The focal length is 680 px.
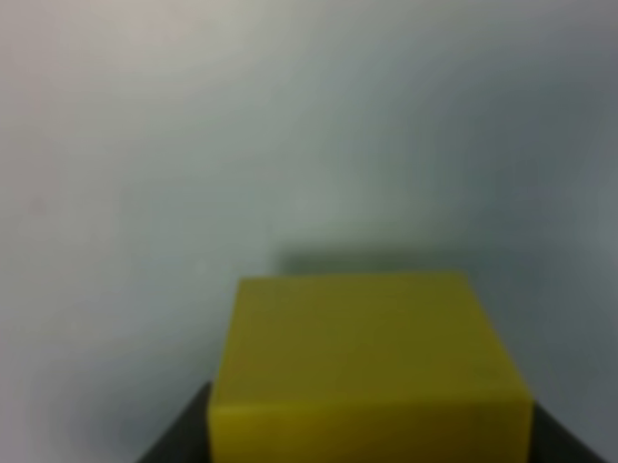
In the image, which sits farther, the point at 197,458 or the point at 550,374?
the point at 550,374

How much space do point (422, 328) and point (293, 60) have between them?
6.3 centimetres

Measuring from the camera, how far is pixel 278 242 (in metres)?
0.144

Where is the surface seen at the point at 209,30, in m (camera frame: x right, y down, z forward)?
(-0.019, -0.039, 0.134)

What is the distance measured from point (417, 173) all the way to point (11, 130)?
82 mm

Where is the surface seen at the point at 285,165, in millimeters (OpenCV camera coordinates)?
(-5, -14, 140)

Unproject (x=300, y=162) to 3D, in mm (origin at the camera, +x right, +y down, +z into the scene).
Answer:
(-2, -14, 140)

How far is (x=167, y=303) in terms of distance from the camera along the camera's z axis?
5.77 inches

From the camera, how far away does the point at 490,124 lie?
0.140 m

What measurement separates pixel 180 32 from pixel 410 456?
9.1 cm

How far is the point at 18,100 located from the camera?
0.136 meters

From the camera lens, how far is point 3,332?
0.147m

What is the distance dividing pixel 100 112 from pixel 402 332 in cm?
7.7

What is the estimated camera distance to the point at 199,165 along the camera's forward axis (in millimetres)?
140

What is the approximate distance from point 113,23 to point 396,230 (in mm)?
70

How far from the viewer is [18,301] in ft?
0.477

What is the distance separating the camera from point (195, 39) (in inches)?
5.29

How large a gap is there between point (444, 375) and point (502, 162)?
0.066m

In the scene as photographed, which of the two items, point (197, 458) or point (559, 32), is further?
point (559, 32)

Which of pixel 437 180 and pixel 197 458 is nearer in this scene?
pixel 197 458

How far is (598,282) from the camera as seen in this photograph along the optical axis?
0.148 m
